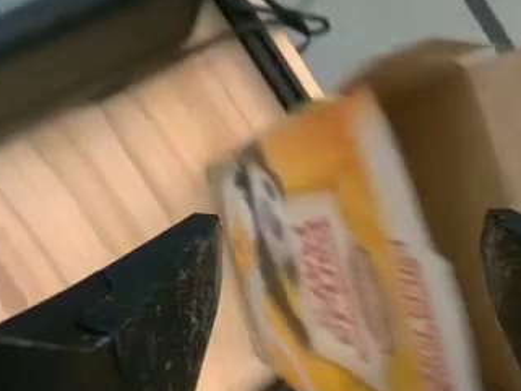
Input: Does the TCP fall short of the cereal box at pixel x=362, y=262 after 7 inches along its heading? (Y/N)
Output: N
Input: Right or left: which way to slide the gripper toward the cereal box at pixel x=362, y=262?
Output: right
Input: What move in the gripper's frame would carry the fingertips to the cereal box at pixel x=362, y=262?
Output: right: 0.5 inches, down: 3.0 inches, forward: 3.9 inches
